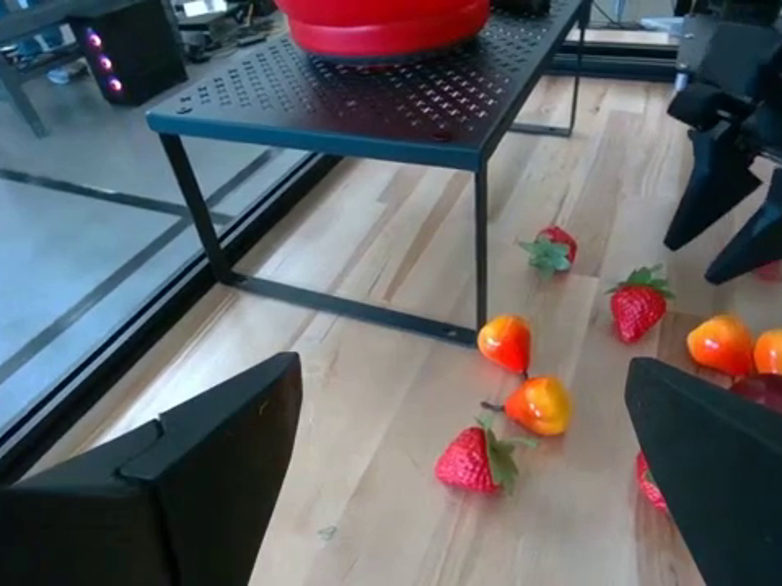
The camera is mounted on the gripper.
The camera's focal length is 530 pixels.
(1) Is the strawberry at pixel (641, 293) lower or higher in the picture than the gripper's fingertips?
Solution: higher
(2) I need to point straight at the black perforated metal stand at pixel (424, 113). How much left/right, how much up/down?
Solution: 10 mm left, 52 mm up
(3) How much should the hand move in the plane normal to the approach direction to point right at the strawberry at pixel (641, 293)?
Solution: 124 mm right, 54 mm down
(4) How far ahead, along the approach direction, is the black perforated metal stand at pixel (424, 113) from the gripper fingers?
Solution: 209 mm
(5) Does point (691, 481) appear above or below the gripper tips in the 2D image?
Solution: below
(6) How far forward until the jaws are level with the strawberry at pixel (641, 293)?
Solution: 211 mm
